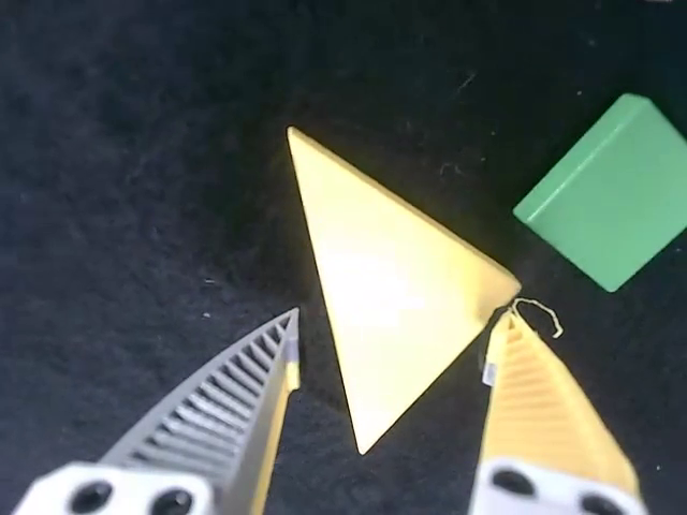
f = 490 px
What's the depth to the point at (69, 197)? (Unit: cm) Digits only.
11.3
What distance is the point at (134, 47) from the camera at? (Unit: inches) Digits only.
3.9
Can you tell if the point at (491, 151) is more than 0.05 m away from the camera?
yes
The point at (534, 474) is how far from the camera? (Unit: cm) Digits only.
7.4
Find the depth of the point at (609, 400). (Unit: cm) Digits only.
16.2
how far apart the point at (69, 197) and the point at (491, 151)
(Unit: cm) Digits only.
9.9
